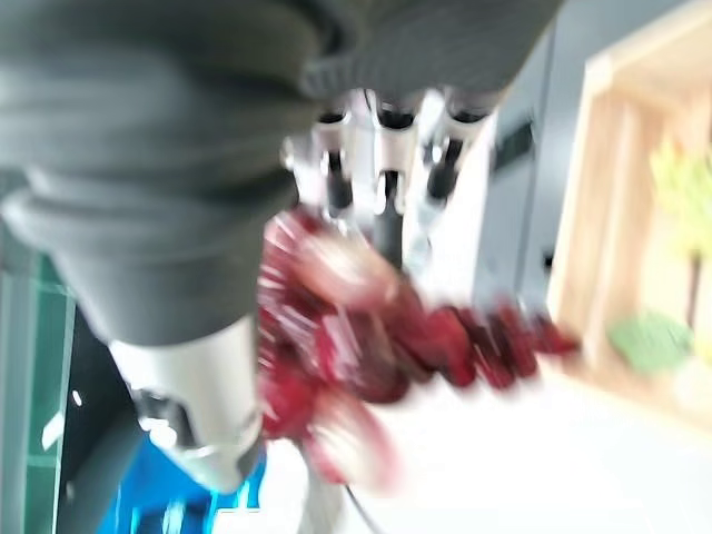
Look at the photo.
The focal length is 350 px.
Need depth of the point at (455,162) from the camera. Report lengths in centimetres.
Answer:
16 cm
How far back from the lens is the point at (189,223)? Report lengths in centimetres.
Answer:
6 cm
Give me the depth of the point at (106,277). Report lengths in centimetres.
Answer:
6 cm
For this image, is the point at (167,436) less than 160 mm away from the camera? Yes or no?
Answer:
yes
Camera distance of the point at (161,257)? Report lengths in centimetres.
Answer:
6 cm
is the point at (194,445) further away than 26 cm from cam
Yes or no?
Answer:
no
